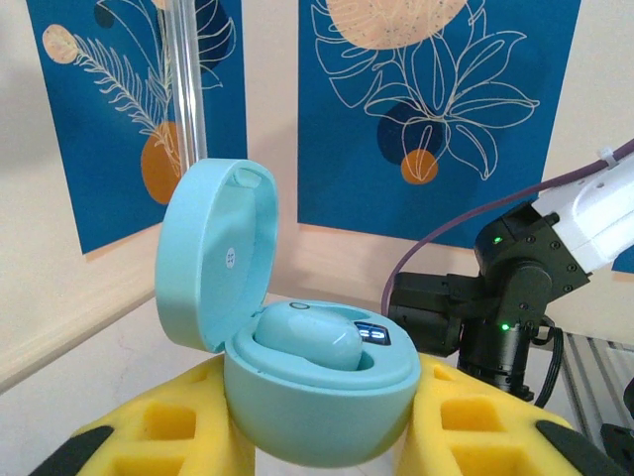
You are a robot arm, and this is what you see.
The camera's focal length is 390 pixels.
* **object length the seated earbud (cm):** 2.2
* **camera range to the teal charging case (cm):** 6.6
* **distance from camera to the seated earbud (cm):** 7.7
